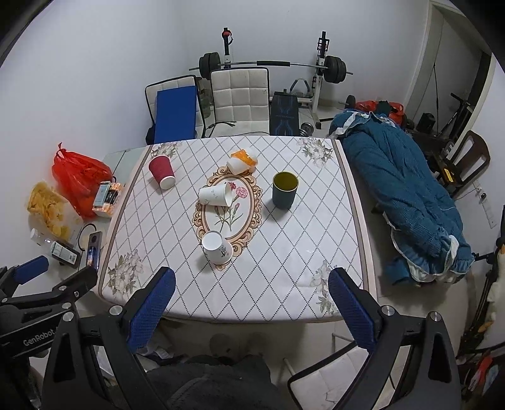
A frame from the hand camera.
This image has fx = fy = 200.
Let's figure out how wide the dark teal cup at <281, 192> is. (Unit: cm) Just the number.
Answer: 6.7
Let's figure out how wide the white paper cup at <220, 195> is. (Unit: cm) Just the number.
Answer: 6.2
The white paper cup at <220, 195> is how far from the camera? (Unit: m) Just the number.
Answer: 0.570
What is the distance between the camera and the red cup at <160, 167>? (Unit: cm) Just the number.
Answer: 63.8
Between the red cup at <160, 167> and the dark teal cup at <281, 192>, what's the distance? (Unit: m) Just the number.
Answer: 0.438
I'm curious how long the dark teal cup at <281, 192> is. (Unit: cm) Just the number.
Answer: 11.3
